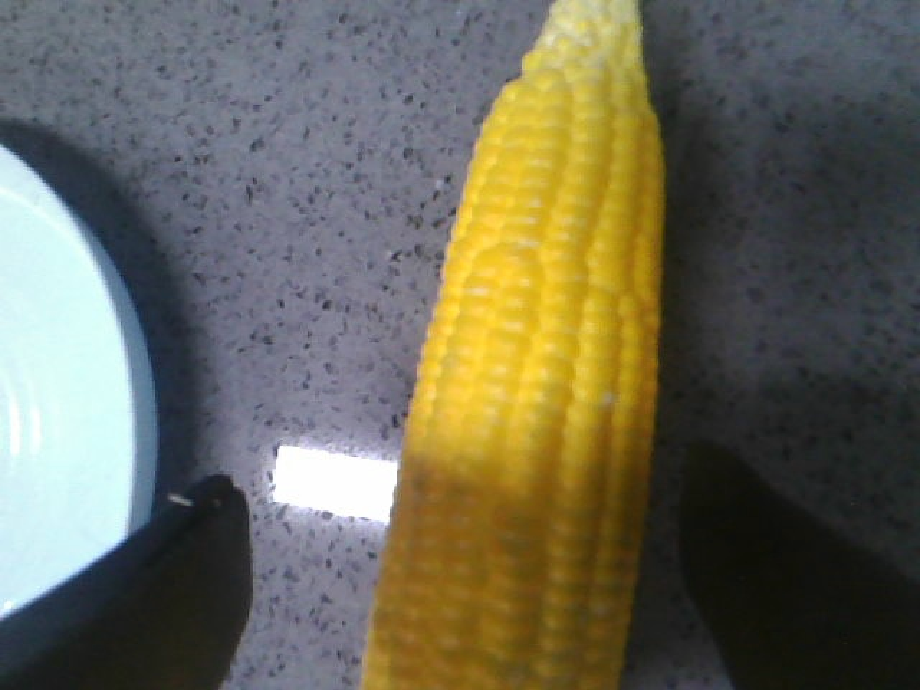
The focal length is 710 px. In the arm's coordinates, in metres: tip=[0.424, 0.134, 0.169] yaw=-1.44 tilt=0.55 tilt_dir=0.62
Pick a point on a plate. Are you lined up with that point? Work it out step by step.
Plate: pixel (78, 410)
Going straight down, the gripper lands at: (480, 519)
Offset right in the image: about -0.119 m
Offset up in the image: about 0.022 m
Image right, in the arm's axes = (cos(yaw), sin(yaw)) = (cos(-1.44), sin(-1.44)) = (0.130, -0.991)
Image up, in the arm's axes = (-sin(yaw), cos(yaw)) = (0.991, 0.130)
Move = offset right * image right + offset up * image up = -0.119 * (0.130, -0.991) + 0.022 * (0.991, 0.130) = (0.006, 0.121) m
Goal = tip + move = (0.424, 0.134) + (0.006, 0.121) = (0.430, 0.255) m
Distance to move = sqrt(0.006^2 + 0.121^2) = 0.121 m
Lined up (within 0.02 m)? 0.121 >= 0.02, so no
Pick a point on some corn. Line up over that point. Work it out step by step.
Corn: pixel (509, 571)
Going straight down, the gripper lands at: (480, 519)
Offset right in the image: about 0.005 m
Offset up in the image: about -0.008 m
Image right, in the arm's axes = (cos(yaw), sin(yaw)) = (cos(-1.44), sin(-1.44)) = (0.130, -0.991)
Image up, in the arm's axes = (-sin(yaw), cos(yaw)) = (0.991, 0.130)
Move = offset right * image right + offset up * image up = 0.005 * (0.130, -0.991) + (-0.008) * (0.991, 0.130) = (-0.007, -0.006) m
Goal = tip + move = (0.424, 0.134) + (-0.007, -0.006) = (0.417, 0.128) m
Distance to move = sqrt((-0.007)^2 + (-0.006)^2) = 0.009 m
Lined up already (within 0.02 m)? 0.009 < 0.02, so yes
